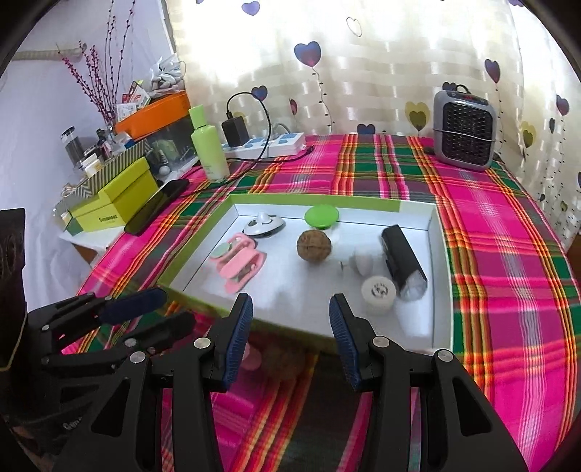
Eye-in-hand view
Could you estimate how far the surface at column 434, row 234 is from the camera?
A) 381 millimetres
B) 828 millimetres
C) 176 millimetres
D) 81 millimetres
C) 176 millimetres
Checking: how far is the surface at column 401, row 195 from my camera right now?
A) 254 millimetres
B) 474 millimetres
A) 254 millimetres
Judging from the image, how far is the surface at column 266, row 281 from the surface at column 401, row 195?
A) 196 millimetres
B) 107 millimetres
A) 196 millimetres
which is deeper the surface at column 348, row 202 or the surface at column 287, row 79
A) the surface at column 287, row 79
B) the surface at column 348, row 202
A) the surface at column 287, row 79
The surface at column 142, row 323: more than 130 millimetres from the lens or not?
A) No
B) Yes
B) Yes
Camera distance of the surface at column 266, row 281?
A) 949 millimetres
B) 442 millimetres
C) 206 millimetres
C) 206 millimetres
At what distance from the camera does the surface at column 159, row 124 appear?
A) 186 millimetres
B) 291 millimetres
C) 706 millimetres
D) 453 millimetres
D) 453 millimetres
